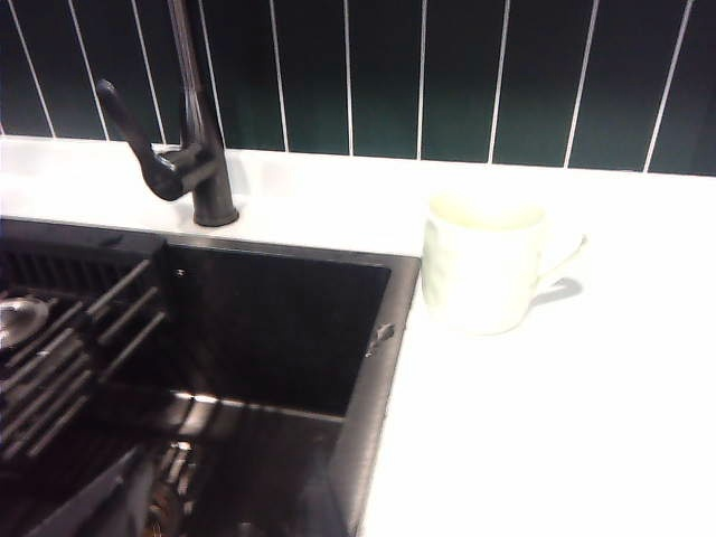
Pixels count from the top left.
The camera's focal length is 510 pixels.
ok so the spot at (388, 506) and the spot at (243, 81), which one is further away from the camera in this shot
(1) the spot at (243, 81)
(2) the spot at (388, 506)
1
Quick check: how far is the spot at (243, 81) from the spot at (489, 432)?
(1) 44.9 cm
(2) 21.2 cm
1
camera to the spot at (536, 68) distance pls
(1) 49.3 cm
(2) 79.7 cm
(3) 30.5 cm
1
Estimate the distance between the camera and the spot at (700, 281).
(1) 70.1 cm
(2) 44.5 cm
2
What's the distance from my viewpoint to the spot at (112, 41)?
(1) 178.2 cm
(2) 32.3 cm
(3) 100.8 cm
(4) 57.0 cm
4
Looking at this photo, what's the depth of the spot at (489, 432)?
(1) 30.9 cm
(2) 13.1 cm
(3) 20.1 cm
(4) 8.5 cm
1
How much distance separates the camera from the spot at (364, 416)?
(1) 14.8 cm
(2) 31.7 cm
2
